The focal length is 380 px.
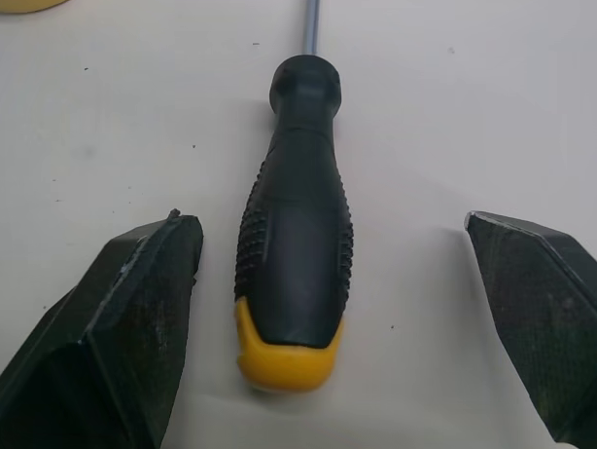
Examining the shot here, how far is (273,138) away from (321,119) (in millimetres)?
13

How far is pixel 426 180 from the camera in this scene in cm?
11.3

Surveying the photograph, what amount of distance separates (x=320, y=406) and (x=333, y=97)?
7.8 cm

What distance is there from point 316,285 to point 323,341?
1.1 cm

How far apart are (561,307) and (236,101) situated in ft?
0.33

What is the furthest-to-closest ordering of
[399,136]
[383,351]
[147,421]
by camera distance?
1. [399,136]
2. [383,351]
3. [147,421]

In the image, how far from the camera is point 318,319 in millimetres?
74

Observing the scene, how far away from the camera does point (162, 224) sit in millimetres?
80

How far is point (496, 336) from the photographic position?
0.308 ft

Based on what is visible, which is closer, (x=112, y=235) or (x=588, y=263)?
(x=588, y=263)

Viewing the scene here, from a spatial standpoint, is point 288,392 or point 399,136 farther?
point 399,136

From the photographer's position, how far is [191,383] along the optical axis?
0.278 feet

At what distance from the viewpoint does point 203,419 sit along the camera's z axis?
0.269 feet

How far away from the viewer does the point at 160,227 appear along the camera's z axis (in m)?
0.08

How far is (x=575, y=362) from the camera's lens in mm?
61

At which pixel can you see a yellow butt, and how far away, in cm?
(289, 367), 7.1 cm

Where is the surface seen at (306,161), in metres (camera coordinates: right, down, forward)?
(0.002, -0.015, 0.089)

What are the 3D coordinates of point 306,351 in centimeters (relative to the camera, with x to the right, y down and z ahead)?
(0.2, 2.4, 7.2)
